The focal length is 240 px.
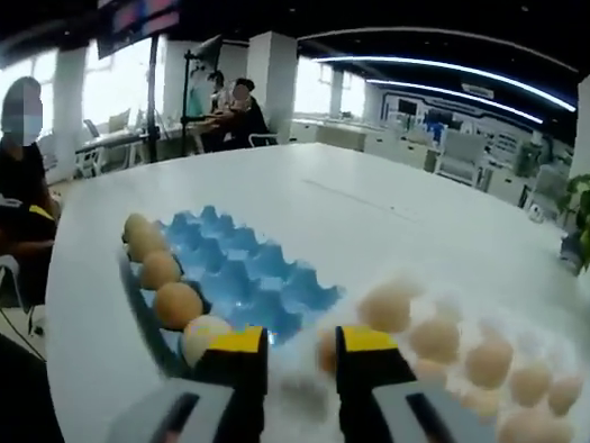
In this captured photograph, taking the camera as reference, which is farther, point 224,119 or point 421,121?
point 421,121

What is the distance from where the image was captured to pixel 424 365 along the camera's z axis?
4.27 inches

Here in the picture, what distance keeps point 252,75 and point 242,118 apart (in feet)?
8.607

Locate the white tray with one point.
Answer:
(524, 355)

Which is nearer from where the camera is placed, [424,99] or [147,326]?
[147,326]

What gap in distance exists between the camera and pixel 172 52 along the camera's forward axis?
322.1cm

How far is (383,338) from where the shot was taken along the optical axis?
0.093 meters

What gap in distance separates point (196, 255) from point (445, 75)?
7042 millimetres

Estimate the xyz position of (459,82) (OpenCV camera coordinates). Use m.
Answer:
(4.430, -3.770, 4.420)

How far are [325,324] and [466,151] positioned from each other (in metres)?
2.570

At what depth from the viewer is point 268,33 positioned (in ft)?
10.918

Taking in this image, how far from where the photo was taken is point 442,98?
5766 mm

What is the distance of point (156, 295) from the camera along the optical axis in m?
0.148

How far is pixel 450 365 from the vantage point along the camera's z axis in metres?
0.119

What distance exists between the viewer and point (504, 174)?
5.347ft

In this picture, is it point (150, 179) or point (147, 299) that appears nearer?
point (147, 299)

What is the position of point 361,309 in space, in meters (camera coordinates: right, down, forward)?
(0.052, 0.070, 0.173)

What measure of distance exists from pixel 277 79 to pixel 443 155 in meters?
3.339
